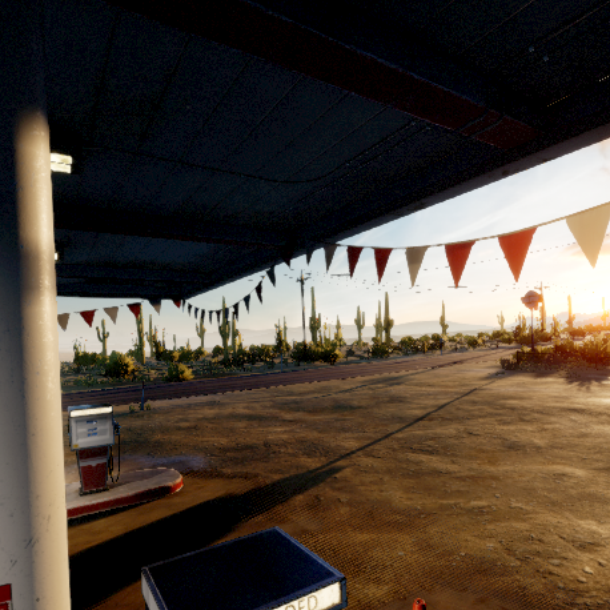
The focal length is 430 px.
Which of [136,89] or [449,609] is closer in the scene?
[136,89]

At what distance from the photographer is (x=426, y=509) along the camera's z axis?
6414 millimetres

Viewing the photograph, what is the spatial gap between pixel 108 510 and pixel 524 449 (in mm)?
8579

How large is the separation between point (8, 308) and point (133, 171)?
3087 millimetres

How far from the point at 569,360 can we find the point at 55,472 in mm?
30145

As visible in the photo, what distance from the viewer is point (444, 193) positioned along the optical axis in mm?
3841

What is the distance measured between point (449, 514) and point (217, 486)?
4403mm

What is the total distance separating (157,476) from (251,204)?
617 cm

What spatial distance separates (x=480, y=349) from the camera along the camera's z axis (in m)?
47.5

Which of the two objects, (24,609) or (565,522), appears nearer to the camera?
(24,609)

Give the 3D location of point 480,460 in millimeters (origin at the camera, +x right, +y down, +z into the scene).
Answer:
(3789, 3360, 8660)

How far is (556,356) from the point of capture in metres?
24.4

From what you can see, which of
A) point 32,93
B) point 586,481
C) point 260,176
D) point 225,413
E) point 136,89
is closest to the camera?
point 32,93

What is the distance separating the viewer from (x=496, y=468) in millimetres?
8048

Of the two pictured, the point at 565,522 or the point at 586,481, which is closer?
the point at 565,522

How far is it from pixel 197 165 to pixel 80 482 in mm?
6631

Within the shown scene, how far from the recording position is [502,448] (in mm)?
9380

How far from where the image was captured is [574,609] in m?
3.77

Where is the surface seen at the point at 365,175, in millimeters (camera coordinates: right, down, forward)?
(597, -1218, 4182)

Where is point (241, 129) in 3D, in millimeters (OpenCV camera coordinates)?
(-447, -1262, 3305)

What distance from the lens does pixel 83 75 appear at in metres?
2.67

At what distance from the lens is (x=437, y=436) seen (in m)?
10.7

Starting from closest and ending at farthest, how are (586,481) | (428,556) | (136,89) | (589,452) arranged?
(136,89)
(428,556)
(586,481)
(589,452)
